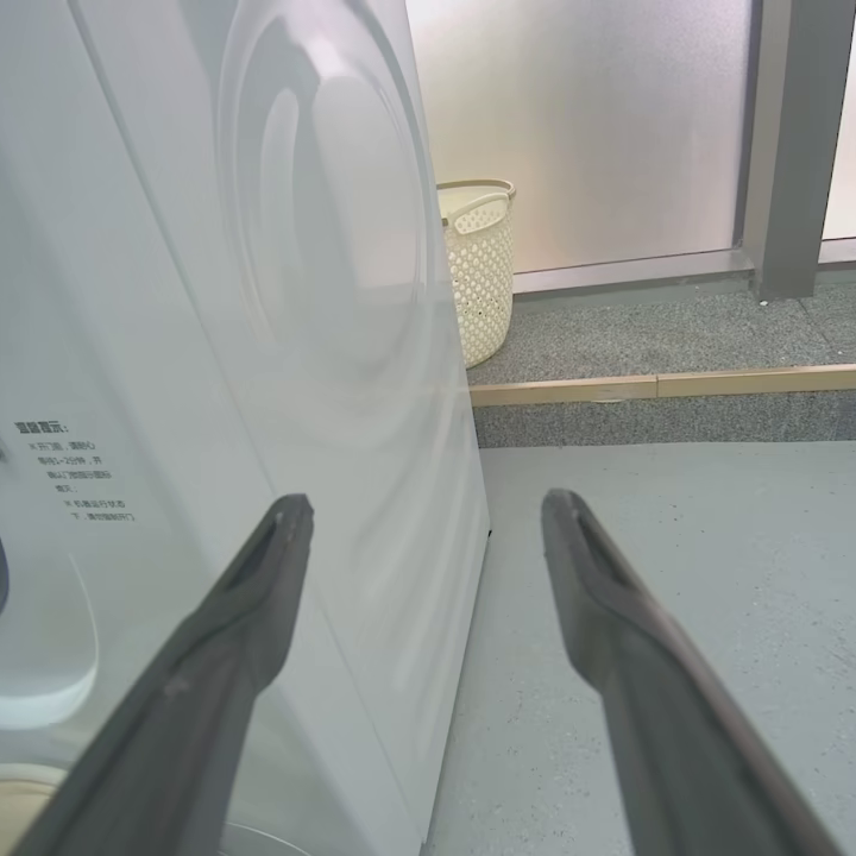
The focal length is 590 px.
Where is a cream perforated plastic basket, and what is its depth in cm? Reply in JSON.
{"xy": [473, 200], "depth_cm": 81.4}
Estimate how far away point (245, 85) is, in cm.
24.7
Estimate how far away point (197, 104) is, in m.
0.22
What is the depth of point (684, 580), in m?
0.66
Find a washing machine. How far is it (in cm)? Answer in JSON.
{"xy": [62, 304], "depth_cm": 17.3}
